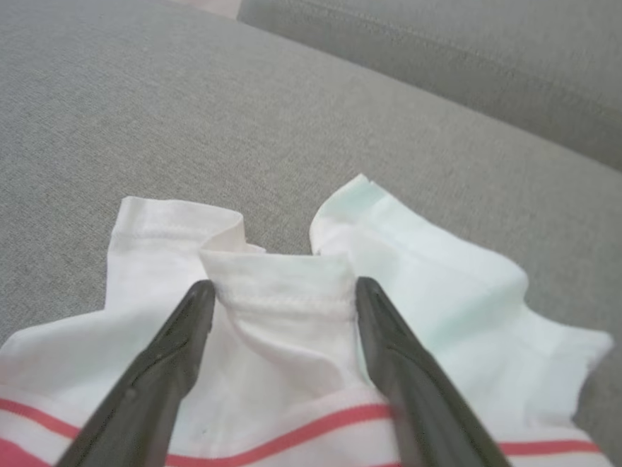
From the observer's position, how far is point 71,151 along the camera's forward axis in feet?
0.611

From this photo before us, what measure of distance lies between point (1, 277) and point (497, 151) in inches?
10.40

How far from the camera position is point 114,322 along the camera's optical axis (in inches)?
4.41

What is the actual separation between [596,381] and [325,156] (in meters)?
0.152

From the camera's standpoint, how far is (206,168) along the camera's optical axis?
0.599ft

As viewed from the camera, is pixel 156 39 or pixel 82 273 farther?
pixel 156 39

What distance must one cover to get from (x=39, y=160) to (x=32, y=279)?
78 millimetres

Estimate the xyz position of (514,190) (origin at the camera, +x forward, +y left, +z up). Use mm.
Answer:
(193, -106, 22)

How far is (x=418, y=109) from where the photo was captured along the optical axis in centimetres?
23.3

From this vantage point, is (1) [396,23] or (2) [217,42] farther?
(1) [396,23]

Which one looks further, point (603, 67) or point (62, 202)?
point (603, 67)

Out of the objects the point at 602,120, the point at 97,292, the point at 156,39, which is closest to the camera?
the point at 97,292

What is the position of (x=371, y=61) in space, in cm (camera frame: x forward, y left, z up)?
(39.5, -6.4, 18.4)

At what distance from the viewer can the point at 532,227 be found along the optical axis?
17.7cm

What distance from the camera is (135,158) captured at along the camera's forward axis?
0.607ft

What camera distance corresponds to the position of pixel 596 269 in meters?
0.165

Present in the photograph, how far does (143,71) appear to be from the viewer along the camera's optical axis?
0.780 feet

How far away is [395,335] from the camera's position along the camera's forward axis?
0.084m

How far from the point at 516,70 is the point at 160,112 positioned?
0.321 meters

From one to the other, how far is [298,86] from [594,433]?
0.230 metres

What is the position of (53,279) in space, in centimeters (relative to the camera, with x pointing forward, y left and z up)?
(14.1, 11.3, -2.0)

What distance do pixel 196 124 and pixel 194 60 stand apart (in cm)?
7.7

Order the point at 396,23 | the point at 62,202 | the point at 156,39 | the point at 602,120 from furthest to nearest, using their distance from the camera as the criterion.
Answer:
the point at 396,23 > the point at 602,120 > the point at 156,39 > the point at 62,202
